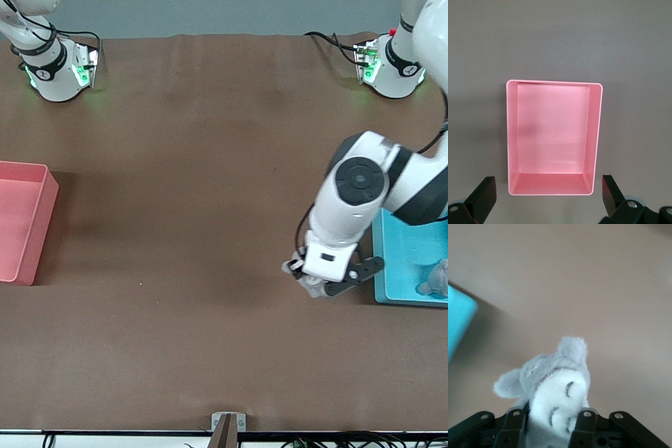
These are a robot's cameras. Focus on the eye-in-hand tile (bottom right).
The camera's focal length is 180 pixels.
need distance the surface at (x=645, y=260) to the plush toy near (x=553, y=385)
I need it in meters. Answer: 0.334 m
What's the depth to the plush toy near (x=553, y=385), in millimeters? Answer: 119 mm
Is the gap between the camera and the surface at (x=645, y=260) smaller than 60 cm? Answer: yes
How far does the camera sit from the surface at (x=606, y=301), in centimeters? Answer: 34.7 cm
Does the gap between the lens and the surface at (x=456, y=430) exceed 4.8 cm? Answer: yes
